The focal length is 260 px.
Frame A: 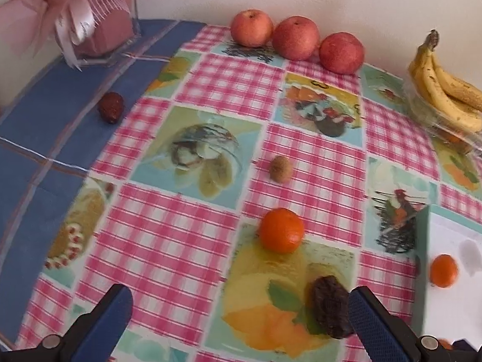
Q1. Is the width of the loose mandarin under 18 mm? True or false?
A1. false

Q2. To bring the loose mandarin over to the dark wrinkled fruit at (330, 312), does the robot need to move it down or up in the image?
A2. down

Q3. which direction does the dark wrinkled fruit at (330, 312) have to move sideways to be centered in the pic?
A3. left

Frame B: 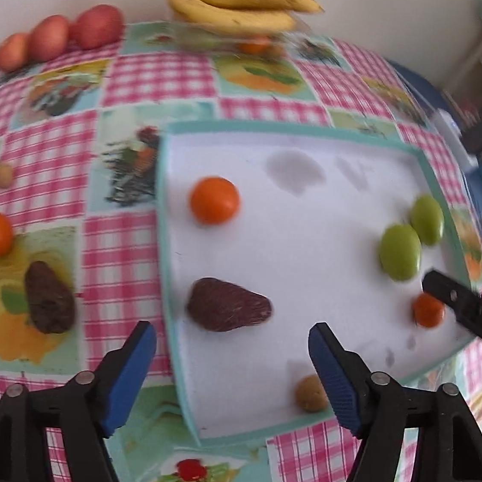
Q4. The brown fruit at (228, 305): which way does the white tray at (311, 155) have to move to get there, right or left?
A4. left

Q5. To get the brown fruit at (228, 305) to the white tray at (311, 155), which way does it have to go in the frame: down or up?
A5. up

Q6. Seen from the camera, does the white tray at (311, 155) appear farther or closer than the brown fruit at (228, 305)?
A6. farther

